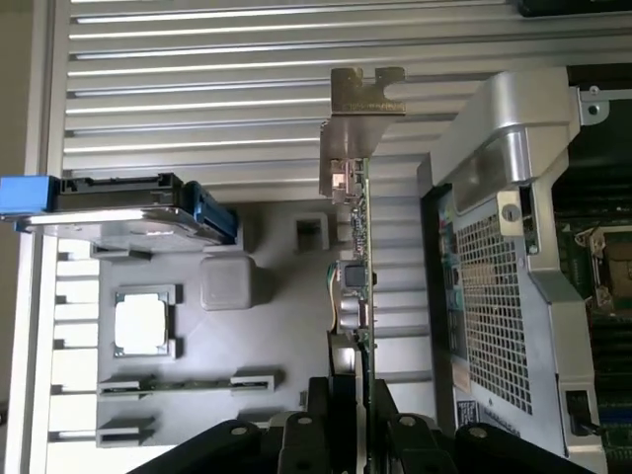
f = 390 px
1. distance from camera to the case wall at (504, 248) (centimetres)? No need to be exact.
around 22 centimetres
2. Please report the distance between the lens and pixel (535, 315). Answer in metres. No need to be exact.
around 0.19 metres
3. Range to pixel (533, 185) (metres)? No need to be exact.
around 0.20 metres
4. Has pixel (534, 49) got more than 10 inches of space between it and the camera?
yep
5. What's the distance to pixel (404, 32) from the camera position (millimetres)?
around 386 millimetres
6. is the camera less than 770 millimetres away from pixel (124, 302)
yep
